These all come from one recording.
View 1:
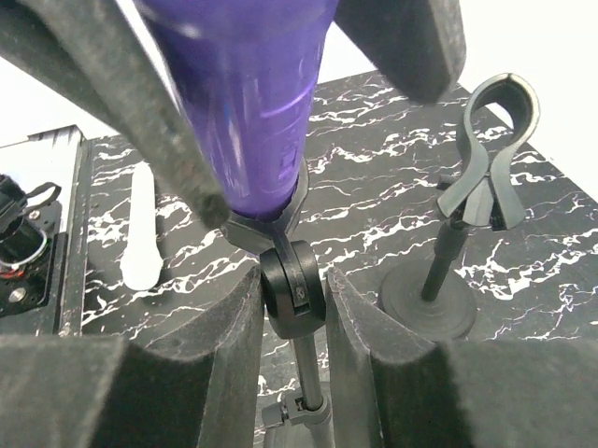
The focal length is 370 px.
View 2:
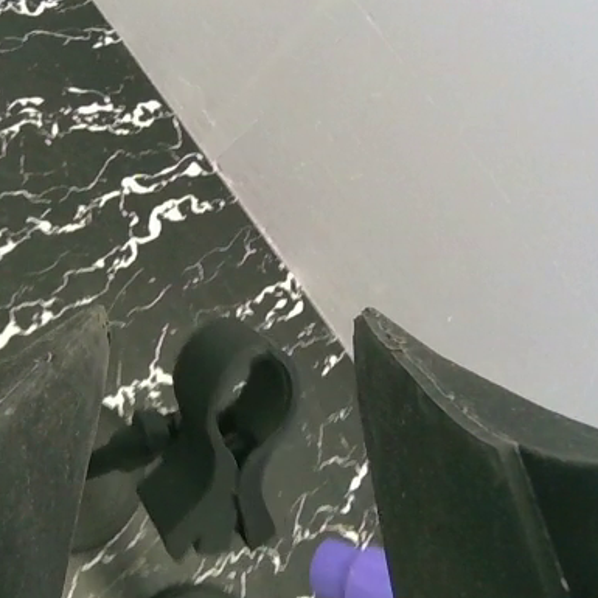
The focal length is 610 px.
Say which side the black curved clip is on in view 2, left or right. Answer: Left.
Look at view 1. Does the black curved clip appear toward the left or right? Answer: Right.
